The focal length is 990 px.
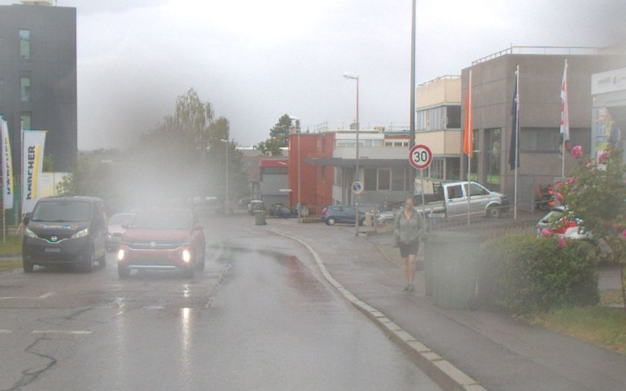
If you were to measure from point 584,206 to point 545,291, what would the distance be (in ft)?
5.96

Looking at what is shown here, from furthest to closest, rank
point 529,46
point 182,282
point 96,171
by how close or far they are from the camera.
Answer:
1. point 529,46
2. point 96,171
3. point 182,282

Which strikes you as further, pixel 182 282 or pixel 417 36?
pixel 417 36

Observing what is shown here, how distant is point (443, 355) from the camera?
9.93m

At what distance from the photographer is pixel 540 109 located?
167ft

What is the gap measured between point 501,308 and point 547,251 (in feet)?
4.86

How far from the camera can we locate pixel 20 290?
18112 millimetres

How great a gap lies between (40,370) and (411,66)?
17021 mm

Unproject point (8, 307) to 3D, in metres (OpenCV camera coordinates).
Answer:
(-4.81, 1.69, 15.41)

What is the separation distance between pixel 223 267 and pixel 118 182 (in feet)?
100

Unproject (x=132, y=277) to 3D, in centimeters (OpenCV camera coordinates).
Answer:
(-407, 176, 2204)

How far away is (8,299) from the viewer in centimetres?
1657

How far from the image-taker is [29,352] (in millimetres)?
10465

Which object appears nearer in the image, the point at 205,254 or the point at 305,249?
the point at 205,254

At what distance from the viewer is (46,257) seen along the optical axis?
2360 cm

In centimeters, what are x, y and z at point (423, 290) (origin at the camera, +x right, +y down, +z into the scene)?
(201, 165, 1805)

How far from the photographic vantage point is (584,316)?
12.2 meters

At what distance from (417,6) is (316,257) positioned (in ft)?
29.6

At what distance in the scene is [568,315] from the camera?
1215cm

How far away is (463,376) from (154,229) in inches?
604

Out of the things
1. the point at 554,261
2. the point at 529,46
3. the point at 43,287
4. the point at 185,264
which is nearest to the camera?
the point at 554,261

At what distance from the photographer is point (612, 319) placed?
39.3 ft
